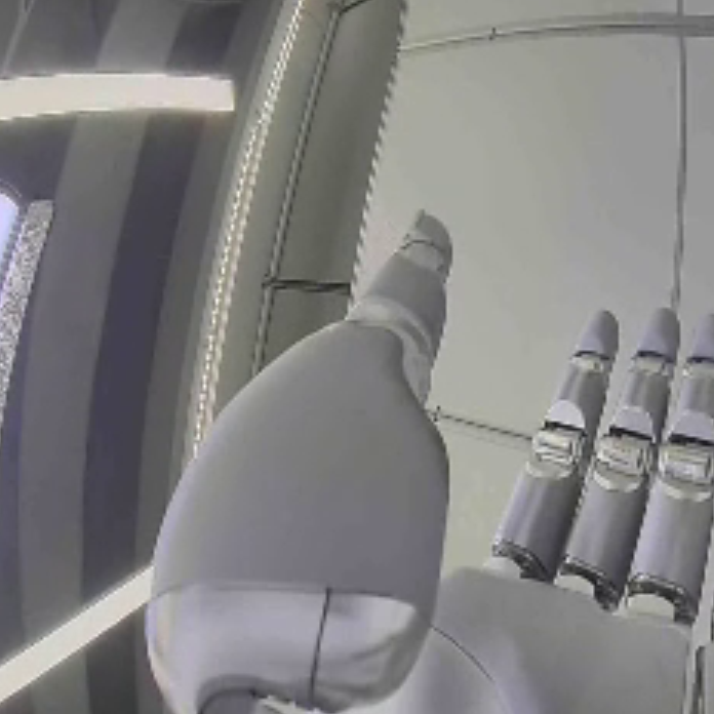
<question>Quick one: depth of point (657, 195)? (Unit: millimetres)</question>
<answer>700 mm.</answer>
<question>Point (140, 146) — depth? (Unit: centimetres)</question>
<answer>156.2 cm.</answer>
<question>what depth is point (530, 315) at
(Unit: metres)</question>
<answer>0.872 m.</answer>
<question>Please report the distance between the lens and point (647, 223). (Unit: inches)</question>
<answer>28.0 in.</answer>
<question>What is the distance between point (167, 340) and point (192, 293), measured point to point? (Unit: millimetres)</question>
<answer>210 mm.</answer>
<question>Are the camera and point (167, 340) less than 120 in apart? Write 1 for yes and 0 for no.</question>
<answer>1</answer>
